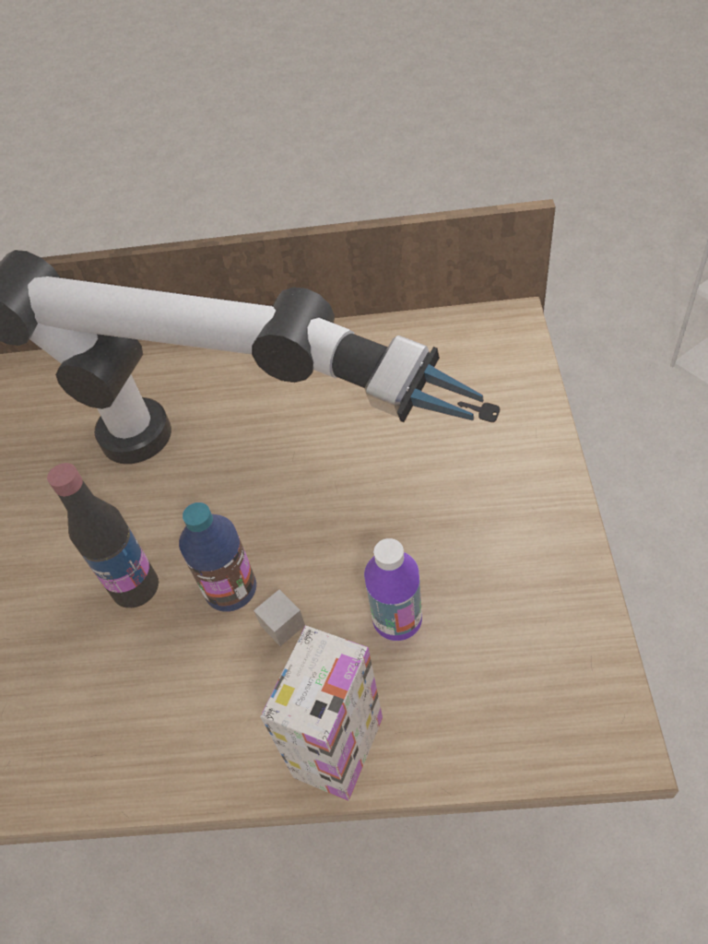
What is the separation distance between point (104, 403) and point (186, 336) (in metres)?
0.157

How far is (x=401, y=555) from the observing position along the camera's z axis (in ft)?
2.609

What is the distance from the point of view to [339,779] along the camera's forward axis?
738 millimetres

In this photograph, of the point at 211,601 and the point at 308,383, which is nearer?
the point at 211,601

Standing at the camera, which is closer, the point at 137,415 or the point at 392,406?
the point at 392,406

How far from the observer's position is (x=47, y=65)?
3.433 metres

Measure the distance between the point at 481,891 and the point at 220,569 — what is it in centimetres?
82.4

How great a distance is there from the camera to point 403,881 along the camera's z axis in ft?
4.376

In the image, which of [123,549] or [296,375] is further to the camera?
[296,375]

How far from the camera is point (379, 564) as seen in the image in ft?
2.625

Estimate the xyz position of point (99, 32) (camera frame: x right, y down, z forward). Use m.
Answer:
(-1.166, -2.009, 3.590)

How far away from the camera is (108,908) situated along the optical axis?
135.6 cm

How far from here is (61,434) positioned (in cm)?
115.3

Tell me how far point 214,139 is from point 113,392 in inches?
87.82

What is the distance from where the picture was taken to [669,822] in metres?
1.347

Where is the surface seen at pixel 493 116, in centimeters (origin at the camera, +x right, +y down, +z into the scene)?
(49.8, -126.6, 279.7)

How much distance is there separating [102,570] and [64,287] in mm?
339
